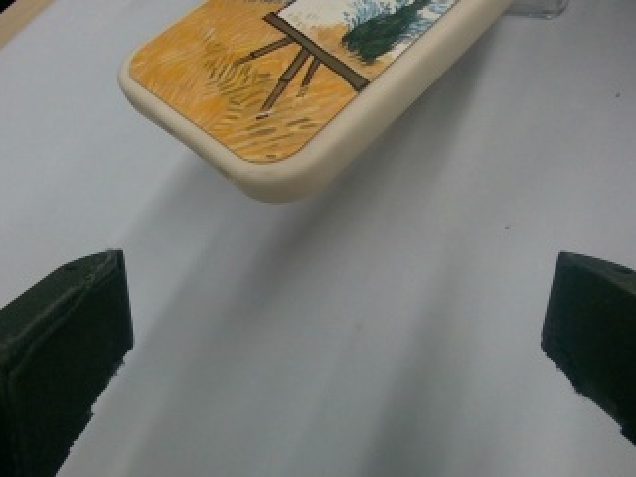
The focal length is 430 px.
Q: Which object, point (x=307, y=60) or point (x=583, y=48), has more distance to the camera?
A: Point (x=583, y=48)
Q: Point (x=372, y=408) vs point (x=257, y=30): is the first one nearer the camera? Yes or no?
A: No
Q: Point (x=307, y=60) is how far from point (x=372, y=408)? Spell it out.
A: Eleven centimetres
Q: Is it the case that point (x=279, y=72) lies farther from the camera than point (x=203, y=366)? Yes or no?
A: No
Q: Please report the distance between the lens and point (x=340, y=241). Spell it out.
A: Nineteen centimetres
